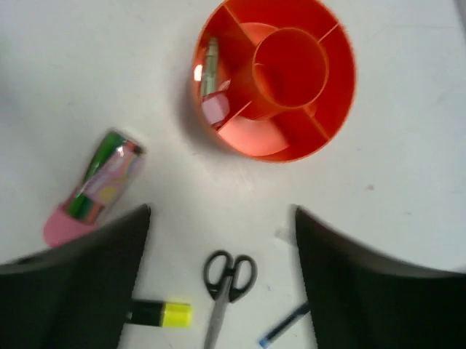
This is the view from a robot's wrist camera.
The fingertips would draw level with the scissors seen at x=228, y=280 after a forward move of 4.2 centimeters.
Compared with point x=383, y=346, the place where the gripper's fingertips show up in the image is higher.
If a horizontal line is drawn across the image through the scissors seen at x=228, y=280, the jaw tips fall above it.
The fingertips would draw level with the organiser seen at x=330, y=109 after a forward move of 14.4 centimeters.
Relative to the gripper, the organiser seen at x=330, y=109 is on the right.
